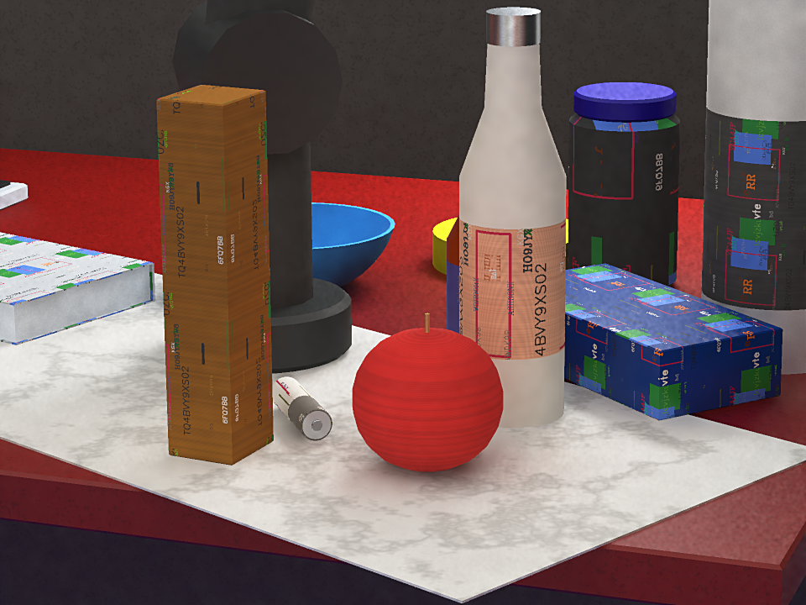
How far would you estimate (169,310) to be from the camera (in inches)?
52.86

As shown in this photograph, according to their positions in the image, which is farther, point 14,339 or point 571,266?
point 571,266

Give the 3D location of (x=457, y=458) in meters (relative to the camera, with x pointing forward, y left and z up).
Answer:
(1.316, -0.029, -0.082)

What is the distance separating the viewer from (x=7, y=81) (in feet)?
7.03

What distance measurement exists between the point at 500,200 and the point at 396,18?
0.66 metres

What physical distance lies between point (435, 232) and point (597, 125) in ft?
0.54

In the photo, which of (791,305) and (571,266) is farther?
(571,266)

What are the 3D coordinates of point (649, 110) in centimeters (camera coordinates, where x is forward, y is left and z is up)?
(164.3, -16.2, 12.6)

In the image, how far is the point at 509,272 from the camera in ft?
4.54

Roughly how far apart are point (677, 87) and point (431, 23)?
206 millimetres

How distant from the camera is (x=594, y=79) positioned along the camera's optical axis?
6.430 feet

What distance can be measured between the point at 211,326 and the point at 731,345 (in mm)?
308

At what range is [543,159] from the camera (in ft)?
4.52

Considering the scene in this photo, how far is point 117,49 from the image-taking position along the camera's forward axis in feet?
6.88

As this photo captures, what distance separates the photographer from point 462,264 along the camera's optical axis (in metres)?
1.40

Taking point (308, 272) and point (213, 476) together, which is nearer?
point (213, 476)

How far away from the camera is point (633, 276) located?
1.56 meters
